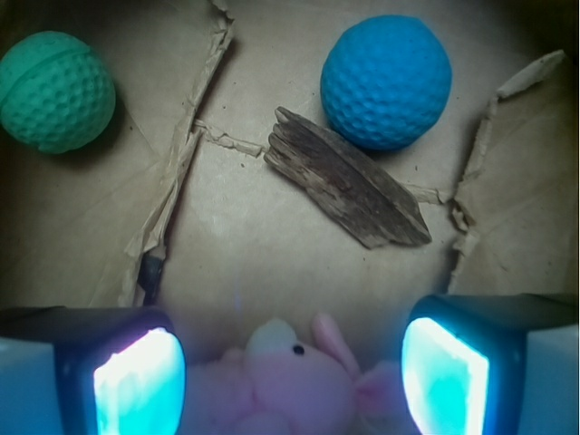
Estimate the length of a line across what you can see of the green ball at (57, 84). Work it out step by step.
True size ≈ 4.0 cm
Opposite edges: (57, 153), (58, 32)
Size in pixels = √((58 - 57)² + (153 - 32)²) = 121 px
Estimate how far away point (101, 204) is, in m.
0.116
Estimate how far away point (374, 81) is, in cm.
8.0
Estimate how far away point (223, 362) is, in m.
0.100
